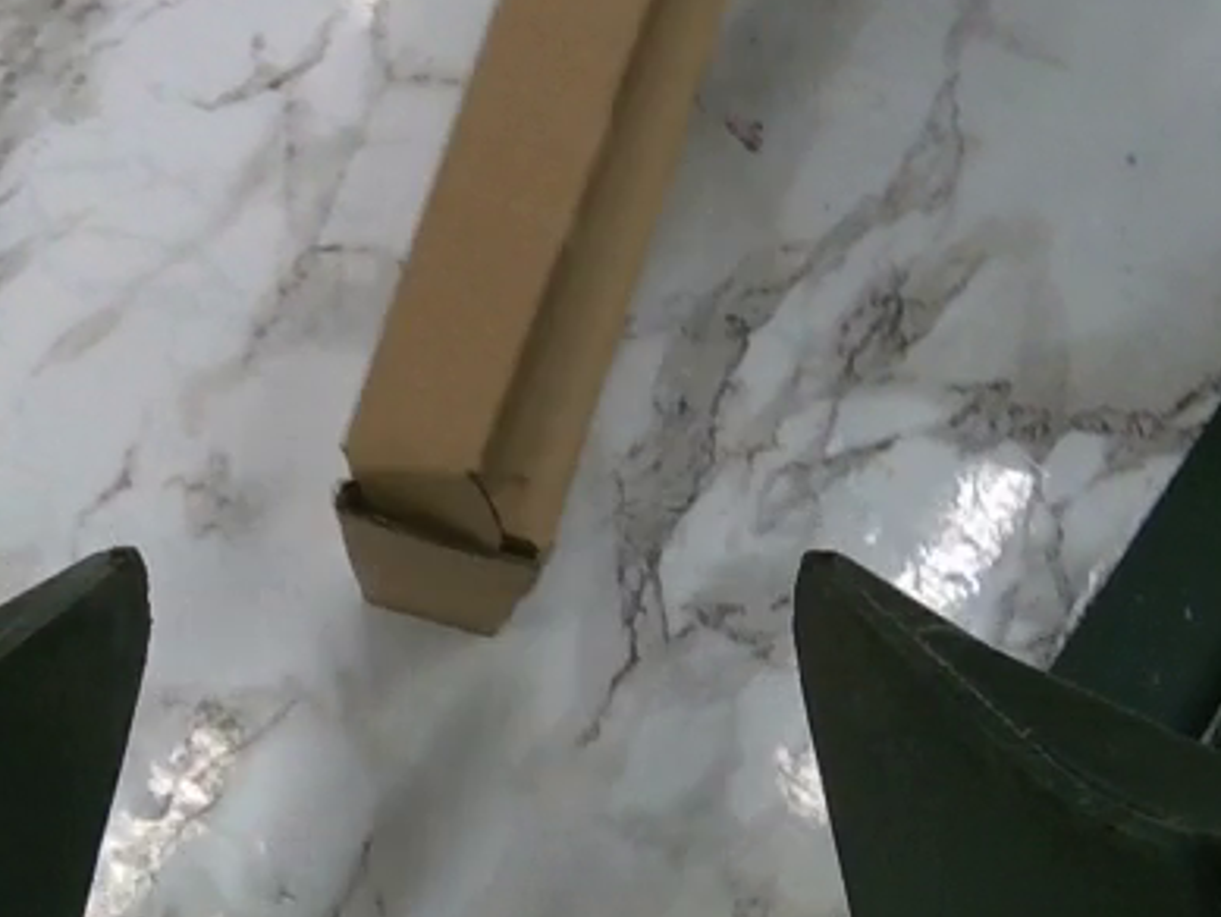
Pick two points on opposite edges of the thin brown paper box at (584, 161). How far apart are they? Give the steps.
Actual size ≈ 2.8 cm
Opposite edges: (456, 120), (665, 188)
Apparent size = √((665 − 456)² + (188 − 120)²) = 220 px
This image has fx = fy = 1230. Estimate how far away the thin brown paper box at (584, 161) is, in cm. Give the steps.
Distance = focal length × actual size ÷ apparent size = 1230 × 2.8 ÷ 220 = 15.7 cm
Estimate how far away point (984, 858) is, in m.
0.090
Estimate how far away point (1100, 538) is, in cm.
23.6
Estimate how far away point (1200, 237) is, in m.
0.254
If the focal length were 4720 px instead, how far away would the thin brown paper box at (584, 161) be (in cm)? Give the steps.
Distance = focal length × actual size ÷ apparent size = 4720 × 2.8 ÷ 220 = 60.1 cm
